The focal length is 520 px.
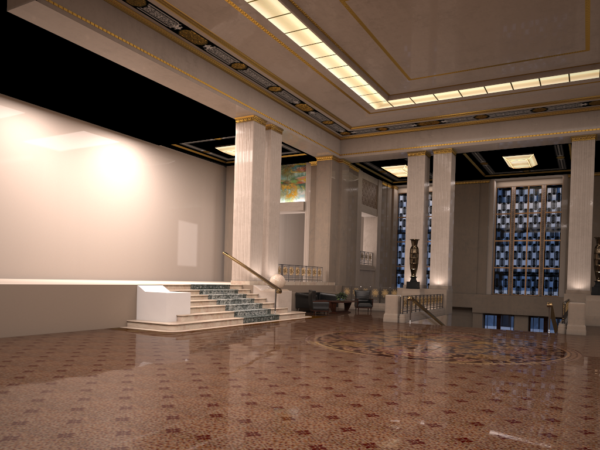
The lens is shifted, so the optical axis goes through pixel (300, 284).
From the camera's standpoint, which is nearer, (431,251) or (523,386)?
(523,386)

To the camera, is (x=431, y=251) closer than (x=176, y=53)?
No

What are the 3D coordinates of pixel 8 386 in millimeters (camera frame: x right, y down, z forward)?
(-3076, 1078, 5447)

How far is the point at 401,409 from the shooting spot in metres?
4.92

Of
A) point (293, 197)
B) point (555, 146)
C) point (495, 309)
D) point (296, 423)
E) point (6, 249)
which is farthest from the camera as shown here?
point (495, 309)

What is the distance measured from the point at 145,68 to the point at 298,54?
407cm

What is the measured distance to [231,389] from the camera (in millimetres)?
5579

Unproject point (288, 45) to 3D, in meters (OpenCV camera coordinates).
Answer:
(-0.30, -6.25, 13.51)

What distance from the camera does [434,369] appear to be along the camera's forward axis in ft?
23.8

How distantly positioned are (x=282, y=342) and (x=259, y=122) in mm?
9405

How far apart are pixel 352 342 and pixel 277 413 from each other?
5.64m

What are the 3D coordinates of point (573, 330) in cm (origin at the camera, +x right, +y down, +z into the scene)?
(689, 116, 1299)

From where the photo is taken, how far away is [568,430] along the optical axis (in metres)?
4.37

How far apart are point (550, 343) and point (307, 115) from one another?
39.7ft

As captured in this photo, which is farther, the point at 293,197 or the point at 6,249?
the point at 293,197

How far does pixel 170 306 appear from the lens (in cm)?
1179

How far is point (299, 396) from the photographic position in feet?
17.5

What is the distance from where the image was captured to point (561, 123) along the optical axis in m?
17.7

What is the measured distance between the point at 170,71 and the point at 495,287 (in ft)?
62.8

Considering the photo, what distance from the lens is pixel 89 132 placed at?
17.7 m

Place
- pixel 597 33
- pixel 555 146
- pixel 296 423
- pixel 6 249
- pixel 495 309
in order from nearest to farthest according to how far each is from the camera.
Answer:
pixel 296 423 < pixel 597 33 < pixel 6 249 < pixel 555 146 < pixel 495 309

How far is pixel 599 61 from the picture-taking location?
46.7 feet

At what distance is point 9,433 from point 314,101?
626 inches
